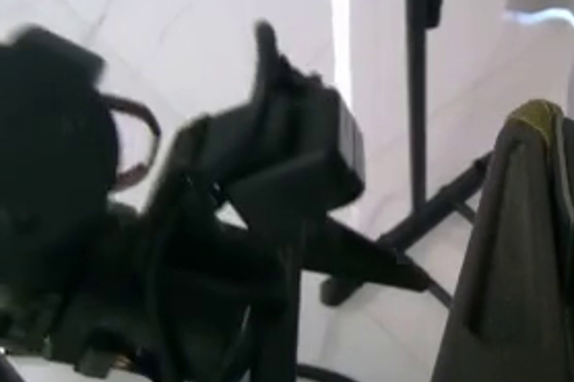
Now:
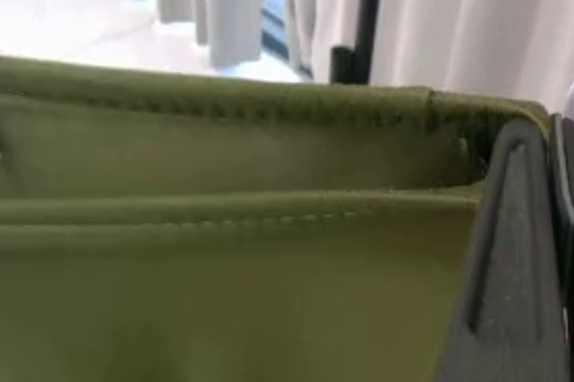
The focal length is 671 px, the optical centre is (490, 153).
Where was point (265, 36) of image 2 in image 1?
out of view
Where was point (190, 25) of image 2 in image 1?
out of view
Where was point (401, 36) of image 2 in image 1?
out of view
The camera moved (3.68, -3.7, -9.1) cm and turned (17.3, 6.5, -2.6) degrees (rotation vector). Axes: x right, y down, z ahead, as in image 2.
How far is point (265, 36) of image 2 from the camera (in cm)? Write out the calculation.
Match in image 1: out of view, so can't triangulate
Estimated depth ≈ 210.6 cm
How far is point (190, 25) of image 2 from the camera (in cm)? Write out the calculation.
Match in image 1: out of view, so can't triangulate
Estimated depth ≈ 214.4 cm
